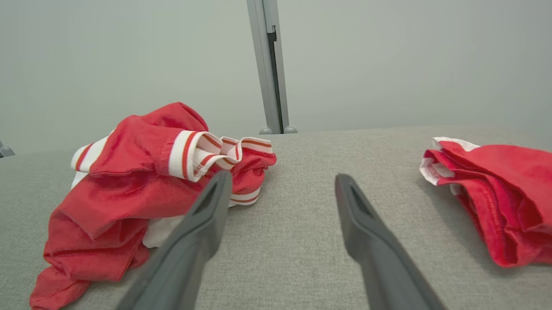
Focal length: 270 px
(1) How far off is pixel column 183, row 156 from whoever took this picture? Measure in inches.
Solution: Maybe 7.6 inches.
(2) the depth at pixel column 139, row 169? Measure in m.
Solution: That's 0.188 metres.
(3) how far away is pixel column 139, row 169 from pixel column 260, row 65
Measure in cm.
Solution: About 53.5 centimetres.
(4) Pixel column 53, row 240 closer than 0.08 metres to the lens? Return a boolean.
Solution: false
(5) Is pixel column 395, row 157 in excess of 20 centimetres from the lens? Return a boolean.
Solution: true
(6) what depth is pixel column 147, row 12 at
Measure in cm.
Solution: Estimated at 63.7 centimetres.
